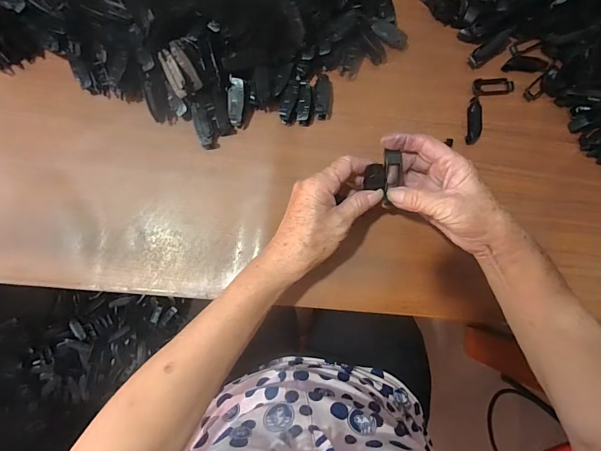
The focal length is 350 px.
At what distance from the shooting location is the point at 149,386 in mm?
276

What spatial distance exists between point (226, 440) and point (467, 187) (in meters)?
0.314

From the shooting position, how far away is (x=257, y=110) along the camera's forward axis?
40.7 cm

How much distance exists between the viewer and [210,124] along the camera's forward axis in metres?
0.385

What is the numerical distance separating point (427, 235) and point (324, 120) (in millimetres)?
187

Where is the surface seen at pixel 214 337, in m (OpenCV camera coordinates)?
(-0.069, 0.091, 0.287)

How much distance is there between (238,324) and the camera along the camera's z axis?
29.5cm

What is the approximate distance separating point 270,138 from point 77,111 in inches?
8.38

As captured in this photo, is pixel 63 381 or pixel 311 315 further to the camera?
pixel 63 381

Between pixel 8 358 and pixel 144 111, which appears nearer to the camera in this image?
pixel 144 111

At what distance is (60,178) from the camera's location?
0.386 metres

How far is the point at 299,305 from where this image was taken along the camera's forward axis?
0.383 m

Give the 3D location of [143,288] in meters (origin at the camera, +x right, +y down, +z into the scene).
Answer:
(-0.164, 0.066, 0.375)

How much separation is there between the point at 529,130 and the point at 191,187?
1.391 ft

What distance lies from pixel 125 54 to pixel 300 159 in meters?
0.209

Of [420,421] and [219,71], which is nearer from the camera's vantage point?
[219,71]

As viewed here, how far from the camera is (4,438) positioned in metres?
0.768

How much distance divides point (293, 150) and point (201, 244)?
14.7cm

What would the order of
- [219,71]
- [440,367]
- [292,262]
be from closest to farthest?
[292,262]
[219,71]
[440,367]

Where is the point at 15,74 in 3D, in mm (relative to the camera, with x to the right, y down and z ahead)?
(-309, -164, 396)

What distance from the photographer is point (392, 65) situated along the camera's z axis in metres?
0.429

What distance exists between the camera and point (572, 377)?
29.4 cm

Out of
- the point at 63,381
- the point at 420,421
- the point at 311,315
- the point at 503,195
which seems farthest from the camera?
the point at 63,381
